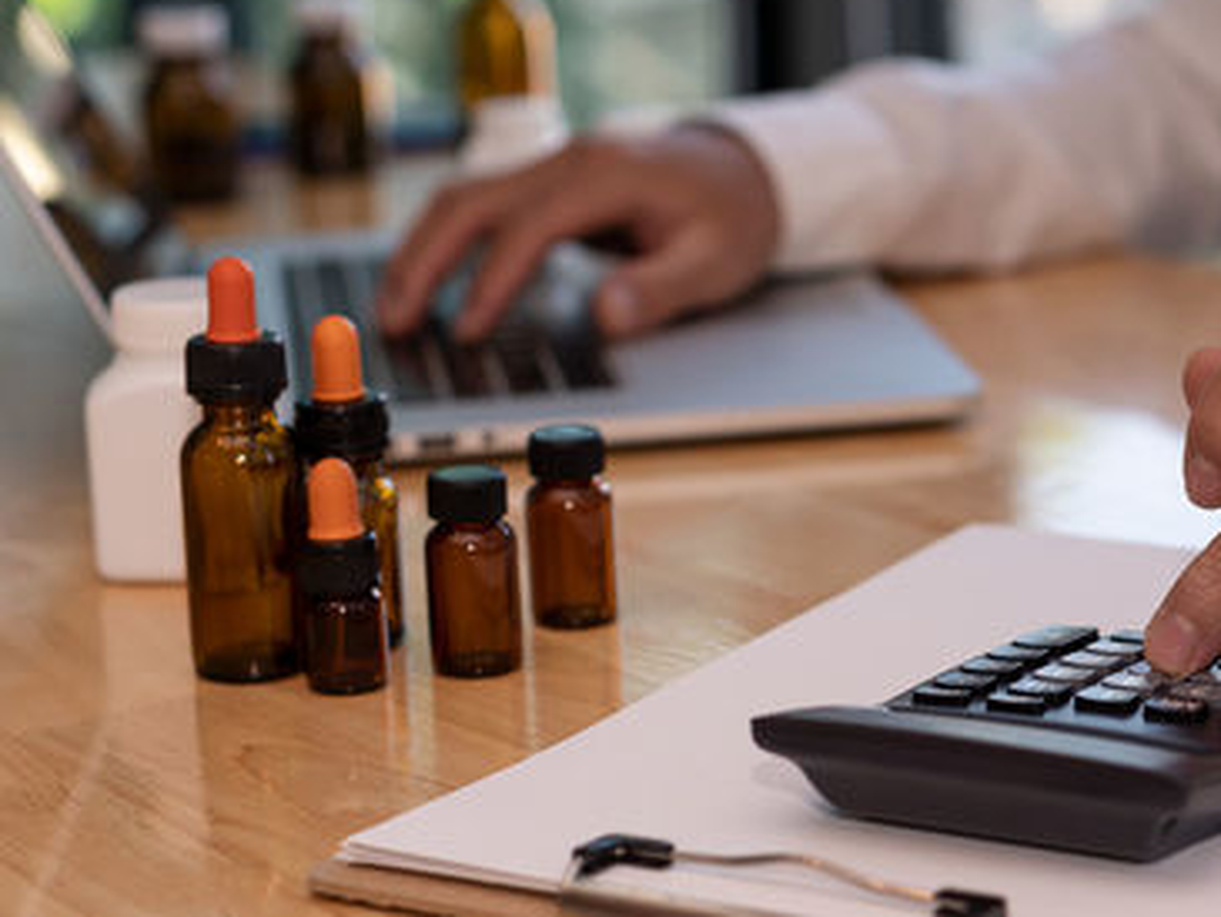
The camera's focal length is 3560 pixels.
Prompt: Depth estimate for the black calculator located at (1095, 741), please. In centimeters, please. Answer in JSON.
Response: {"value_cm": 88.3}

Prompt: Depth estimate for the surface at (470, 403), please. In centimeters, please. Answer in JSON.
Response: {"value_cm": 126.6}

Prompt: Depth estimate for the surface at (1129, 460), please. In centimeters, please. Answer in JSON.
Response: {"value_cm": 122.0}

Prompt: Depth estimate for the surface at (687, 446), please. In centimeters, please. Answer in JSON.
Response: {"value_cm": 126.4}

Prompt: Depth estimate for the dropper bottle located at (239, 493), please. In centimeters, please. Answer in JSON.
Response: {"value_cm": 102.3}

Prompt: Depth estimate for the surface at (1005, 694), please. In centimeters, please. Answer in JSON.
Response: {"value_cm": 91.9}

